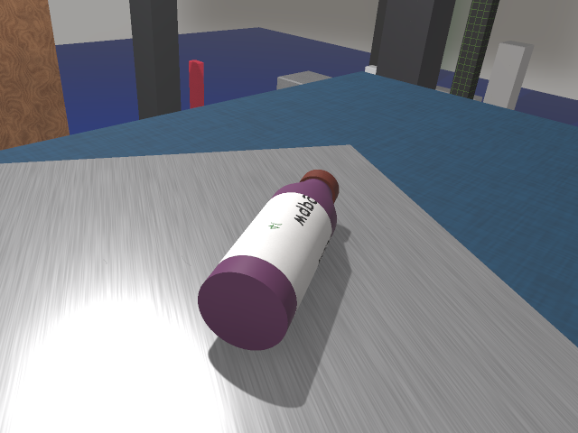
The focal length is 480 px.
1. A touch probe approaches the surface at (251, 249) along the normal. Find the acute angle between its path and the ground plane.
80 deg
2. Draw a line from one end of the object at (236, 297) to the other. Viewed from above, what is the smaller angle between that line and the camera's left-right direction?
72 deg
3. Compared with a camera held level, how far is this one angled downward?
30 deg
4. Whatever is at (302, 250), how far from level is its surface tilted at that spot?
47 deg
